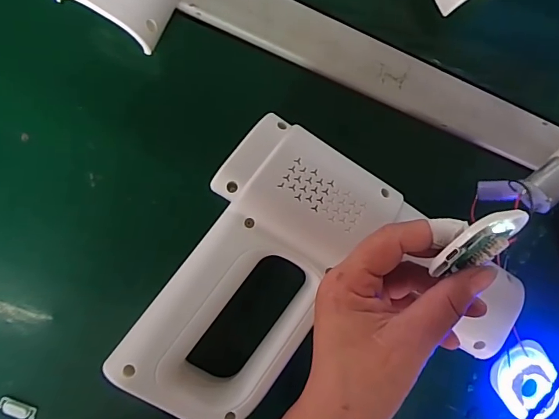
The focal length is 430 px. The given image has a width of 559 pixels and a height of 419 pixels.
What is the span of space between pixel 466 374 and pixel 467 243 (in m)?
0.170

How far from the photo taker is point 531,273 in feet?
1.073

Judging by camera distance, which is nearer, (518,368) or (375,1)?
(518,368)

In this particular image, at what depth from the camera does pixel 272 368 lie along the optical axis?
257 millimetres

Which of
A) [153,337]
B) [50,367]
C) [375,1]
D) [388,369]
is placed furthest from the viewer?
[375,1]

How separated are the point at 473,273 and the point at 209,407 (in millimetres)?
164

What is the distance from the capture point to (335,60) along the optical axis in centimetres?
31.9

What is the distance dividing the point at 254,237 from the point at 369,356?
0.102 meters

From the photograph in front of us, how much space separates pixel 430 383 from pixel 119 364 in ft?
0.719

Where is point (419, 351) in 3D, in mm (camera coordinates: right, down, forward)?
(68, 69, 202)

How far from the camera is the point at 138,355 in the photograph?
249 millimetres

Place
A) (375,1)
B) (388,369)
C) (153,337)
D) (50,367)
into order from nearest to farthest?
(388,369) < (153,337) < (50,367) < (375,1)

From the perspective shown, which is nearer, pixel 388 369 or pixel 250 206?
pixel 388 369

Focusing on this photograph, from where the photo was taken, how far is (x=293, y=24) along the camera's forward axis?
0.313 meters

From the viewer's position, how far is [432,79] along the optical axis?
32.1 centimetres

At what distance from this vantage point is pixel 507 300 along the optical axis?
0.889 ft

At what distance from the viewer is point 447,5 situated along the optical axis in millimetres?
309

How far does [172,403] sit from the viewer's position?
0.245m

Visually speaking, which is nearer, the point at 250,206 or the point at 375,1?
the point at 250,206

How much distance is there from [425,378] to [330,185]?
176 millimetres

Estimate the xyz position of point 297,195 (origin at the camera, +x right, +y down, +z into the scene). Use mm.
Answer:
(11, -8, 252)

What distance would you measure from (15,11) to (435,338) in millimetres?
453

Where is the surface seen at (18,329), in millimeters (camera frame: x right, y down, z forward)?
(-170, 79, 300)
